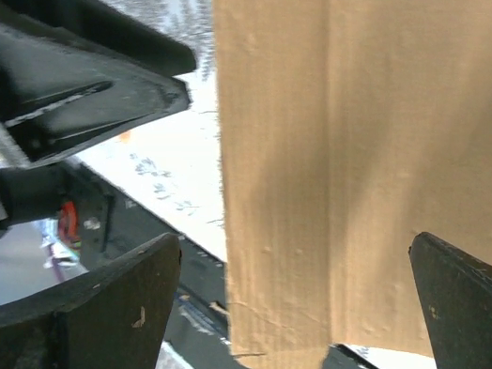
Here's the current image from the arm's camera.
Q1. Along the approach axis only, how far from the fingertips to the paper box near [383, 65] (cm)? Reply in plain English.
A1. Ignoring sideways offset, the paper box near [383, 65] is ahead of the fingertips along the gripper's axis by 7.2 cm.

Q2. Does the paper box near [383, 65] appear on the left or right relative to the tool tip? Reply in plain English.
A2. With respect to the fingers, the paper box near [383, 65] is located on the right.

